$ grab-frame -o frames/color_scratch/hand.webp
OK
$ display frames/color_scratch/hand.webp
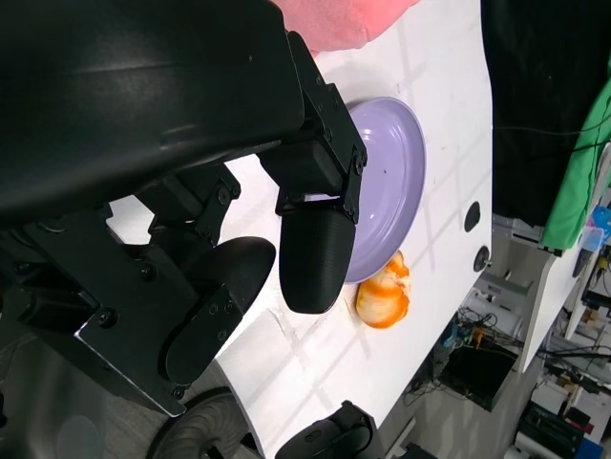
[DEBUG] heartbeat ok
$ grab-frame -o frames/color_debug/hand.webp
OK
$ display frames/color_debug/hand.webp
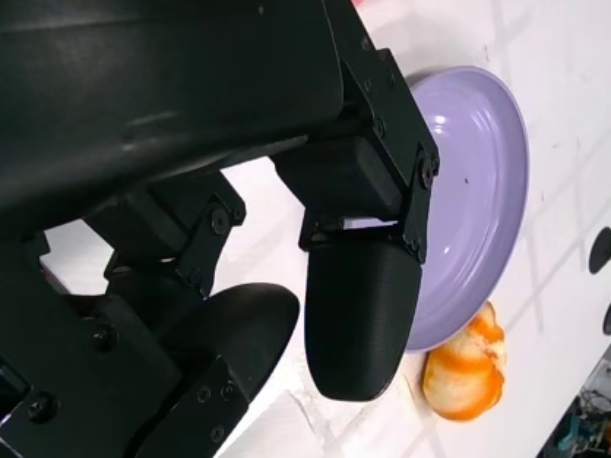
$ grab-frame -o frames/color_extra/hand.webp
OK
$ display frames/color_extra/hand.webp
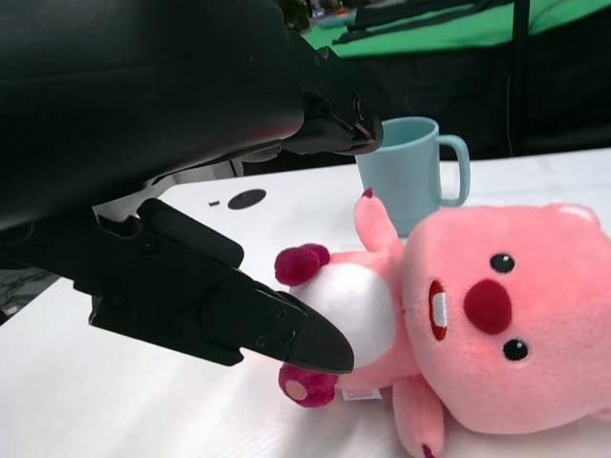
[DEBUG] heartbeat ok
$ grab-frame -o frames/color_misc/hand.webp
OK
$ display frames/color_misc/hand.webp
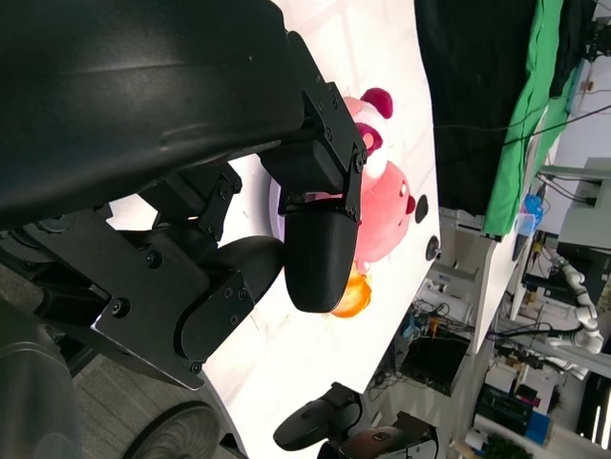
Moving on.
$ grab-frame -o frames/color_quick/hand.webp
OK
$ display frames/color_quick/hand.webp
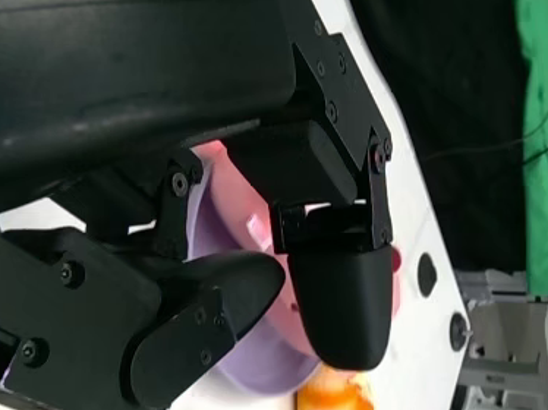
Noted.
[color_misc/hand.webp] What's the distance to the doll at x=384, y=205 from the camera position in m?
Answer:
0.374
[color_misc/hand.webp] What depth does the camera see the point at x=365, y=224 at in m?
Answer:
0.369
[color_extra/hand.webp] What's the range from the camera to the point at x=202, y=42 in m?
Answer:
0.068
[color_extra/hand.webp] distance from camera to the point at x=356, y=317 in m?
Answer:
0.174
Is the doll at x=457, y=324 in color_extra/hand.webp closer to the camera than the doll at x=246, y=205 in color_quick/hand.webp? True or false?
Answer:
True.
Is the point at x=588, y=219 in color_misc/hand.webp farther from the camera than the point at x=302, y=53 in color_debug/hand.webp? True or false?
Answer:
True.
